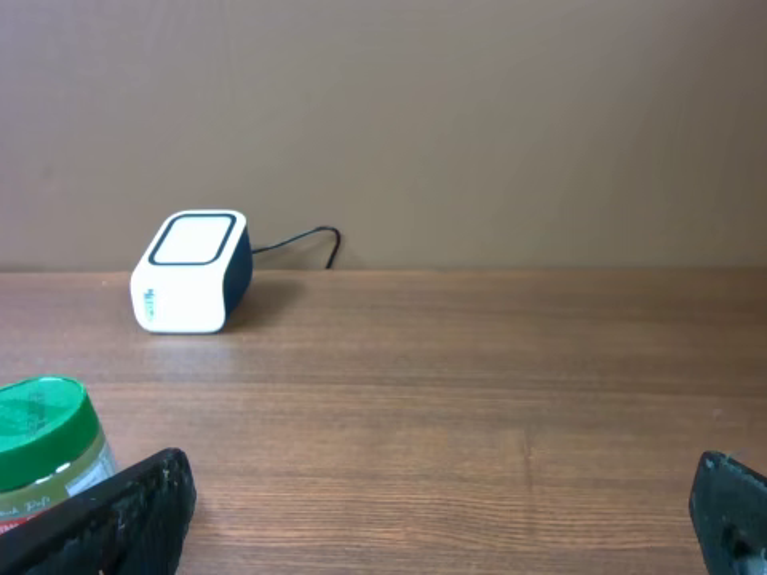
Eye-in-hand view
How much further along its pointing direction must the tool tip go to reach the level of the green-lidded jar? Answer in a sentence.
The approach-axis offset between the TCP and the green-lidded jar is 12.1 centimetres.
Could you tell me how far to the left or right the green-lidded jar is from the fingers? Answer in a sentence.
The lateral move that lines the hand up with the green-lidded jar is 20.5 centimetres to the left.
